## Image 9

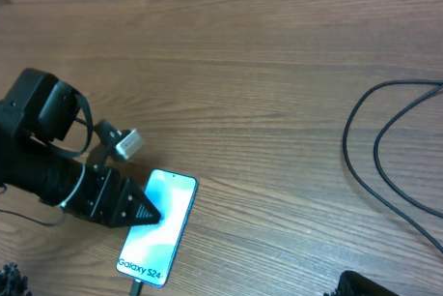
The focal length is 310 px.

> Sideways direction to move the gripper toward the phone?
left
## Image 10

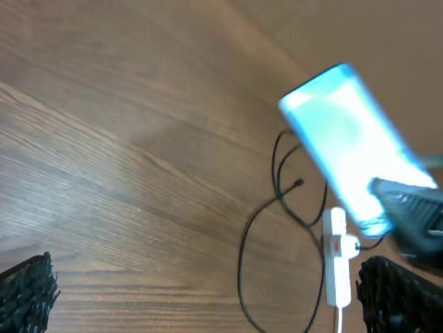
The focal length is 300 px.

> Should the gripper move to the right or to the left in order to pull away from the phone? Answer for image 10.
left
